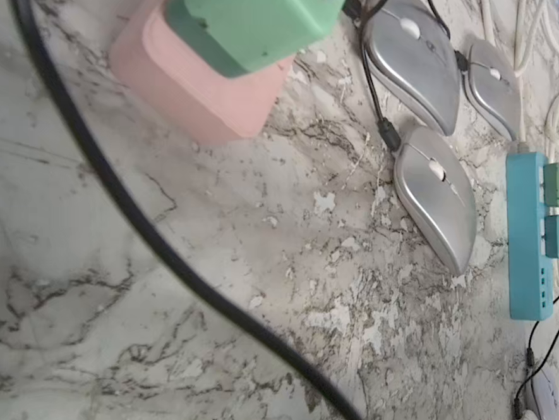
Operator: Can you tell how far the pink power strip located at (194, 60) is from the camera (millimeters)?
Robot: Approximately 143 mm.
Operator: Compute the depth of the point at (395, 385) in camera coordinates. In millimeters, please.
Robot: Roughly 247 mm.
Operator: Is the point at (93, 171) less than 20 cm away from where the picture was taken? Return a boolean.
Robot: true
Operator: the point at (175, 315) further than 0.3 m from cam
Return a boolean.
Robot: false
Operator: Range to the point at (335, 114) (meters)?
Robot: Looks like 0.22 m.
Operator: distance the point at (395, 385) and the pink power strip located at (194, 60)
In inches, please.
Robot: roughly 8 in
